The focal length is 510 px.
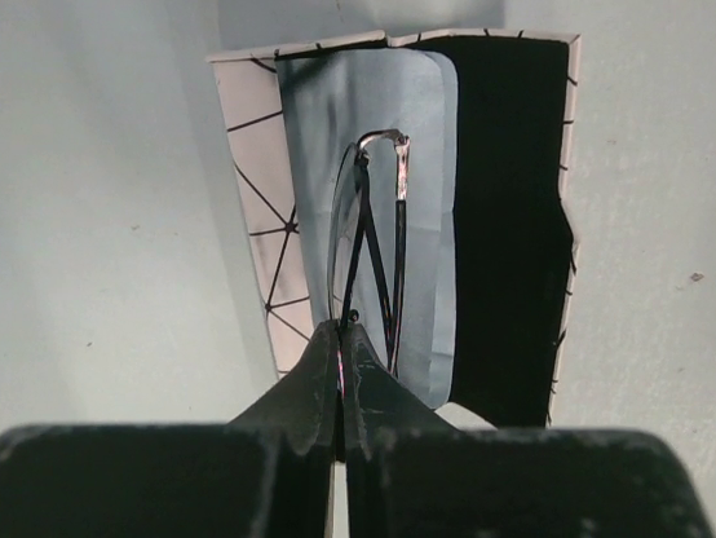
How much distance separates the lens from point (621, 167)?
0.17 metres

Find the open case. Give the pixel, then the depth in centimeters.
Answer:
[511, 207], 15.5 centimeters

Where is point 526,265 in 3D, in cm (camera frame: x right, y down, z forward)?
(5.3, -0.1, 15.9)

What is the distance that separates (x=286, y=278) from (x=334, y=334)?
0.146 ft

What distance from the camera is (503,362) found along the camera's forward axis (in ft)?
0.60

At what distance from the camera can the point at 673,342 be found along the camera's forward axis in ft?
0.68

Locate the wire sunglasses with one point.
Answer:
(375,239)

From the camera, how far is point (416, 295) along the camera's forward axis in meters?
0.18

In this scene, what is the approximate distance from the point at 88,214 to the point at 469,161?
5.74 inches

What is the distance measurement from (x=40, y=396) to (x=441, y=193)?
22.5 cm

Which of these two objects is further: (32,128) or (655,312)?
(655,312)

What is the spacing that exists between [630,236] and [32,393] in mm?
282

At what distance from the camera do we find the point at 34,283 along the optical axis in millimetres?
214

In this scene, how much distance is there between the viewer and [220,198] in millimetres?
187

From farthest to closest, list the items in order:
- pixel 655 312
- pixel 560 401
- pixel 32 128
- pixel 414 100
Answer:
pixel 560 401
pixel 655 312
pixel 32 128
pixel 414 100

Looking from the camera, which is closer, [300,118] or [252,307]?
[300,118]

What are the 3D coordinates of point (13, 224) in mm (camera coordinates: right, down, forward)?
(-139, -18, 199)

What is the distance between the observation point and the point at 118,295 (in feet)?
0.70

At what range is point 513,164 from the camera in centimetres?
14.9
